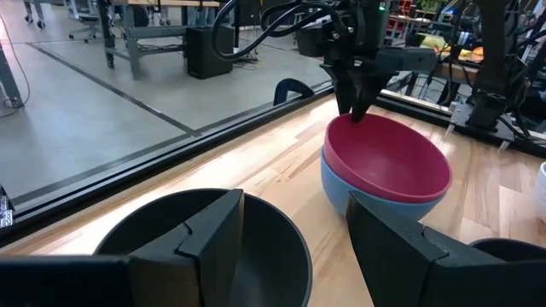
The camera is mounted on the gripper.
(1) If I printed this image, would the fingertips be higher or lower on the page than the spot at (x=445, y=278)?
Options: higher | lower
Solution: higher
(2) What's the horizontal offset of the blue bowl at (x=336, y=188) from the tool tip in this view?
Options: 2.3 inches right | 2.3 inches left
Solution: 2.3 inches right
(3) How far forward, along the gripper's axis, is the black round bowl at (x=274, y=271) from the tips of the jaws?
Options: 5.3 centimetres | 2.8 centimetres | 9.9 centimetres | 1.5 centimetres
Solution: 9.9 centimetres
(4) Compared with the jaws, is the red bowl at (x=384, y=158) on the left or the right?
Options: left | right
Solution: right
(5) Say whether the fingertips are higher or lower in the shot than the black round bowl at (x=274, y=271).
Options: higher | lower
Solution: higher
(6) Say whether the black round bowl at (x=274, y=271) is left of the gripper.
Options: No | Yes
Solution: Yes
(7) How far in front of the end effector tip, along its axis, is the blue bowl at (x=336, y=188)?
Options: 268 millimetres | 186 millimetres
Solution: 186 millimetres
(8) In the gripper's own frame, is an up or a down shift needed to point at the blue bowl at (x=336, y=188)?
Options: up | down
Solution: down
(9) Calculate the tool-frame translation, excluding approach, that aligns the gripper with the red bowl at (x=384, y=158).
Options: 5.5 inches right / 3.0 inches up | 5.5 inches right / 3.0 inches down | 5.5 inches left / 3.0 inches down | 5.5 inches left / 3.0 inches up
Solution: 5.5 inches right / 3.0 inches down
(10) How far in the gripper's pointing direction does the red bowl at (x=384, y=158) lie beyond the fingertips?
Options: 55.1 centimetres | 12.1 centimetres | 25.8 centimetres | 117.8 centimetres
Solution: 25.8 centimetres
